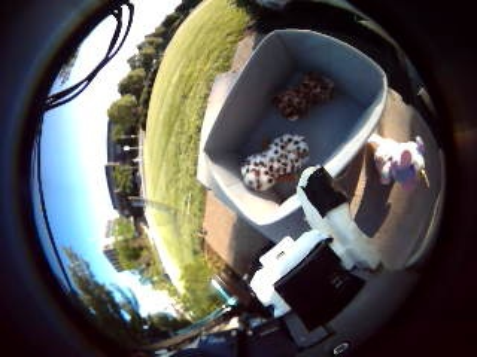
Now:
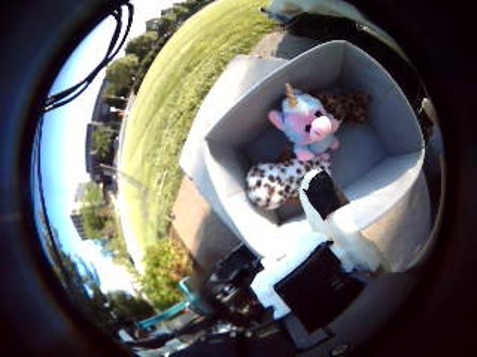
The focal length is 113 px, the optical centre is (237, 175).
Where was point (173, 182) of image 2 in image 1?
[199, 200]
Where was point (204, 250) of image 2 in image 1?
[240, 258]
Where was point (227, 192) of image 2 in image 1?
[227, 183]
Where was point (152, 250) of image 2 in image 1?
[189, 267]
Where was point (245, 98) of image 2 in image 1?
[219, 115]
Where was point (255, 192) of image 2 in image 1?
[247, 178]
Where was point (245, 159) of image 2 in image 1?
[241, 158]
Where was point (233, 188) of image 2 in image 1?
[232, 179]
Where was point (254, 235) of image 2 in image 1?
[250, 210]
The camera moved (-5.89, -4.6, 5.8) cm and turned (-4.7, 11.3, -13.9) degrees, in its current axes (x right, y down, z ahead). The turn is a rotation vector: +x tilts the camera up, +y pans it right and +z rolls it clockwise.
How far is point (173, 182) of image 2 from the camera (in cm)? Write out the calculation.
Match in image 1: (199, 200)
Lens distortion: too large to triangulate
Depth ≈ 159.1 cm
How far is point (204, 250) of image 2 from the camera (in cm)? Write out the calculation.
Match in image 1: (240, 258)
Lens distortion: too large to triangulate
Depth ≈ 132.8 cm
